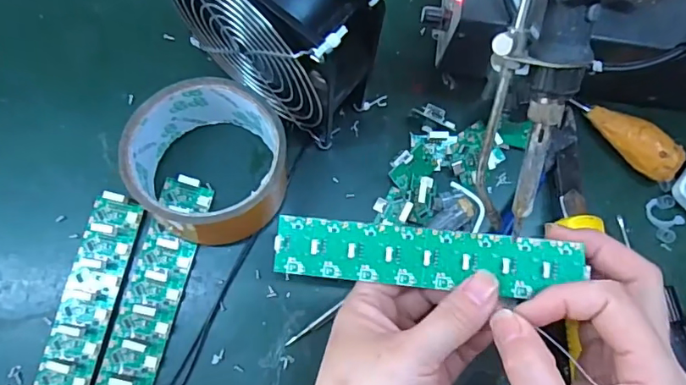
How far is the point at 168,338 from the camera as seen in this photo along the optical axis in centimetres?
30.6

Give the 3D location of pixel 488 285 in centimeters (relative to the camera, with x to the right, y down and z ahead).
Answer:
(7.1, 4.6, 25.2)

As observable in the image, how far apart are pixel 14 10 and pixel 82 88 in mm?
80

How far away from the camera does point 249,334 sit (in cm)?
31.0

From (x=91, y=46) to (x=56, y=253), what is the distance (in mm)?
140

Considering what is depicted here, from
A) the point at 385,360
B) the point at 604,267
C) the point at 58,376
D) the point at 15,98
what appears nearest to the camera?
the point at 385,360

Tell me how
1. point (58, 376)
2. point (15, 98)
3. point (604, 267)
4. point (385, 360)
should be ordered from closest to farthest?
1. point (385, 360)
2. point (604, 267)
3. point (58, 376)
4. point (15, 98)

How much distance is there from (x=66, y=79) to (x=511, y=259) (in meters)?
0.301

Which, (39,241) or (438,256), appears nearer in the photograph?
(438,256)

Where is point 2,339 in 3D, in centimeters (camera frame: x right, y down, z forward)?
(-20.3, 8.8, 30.7)

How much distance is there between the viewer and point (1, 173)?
0.322 m

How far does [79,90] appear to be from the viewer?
1.109ft

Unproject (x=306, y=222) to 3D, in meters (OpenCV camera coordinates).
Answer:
(-0.020, 0.016, 0.276)

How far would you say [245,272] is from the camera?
0.317 meters

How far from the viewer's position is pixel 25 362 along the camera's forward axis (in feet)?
0.987

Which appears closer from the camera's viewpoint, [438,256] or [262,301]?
[438,256]

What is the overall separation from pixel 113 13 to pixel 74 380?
237mm

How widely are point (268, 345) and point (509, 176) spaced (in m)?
0.187

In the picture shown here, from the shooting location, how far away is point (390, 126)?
343 mm

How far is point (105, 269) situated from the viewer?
0.310m

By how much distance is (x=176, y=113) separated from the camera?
0.314 m

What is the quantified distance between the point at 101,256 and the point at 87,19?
0.534 ft
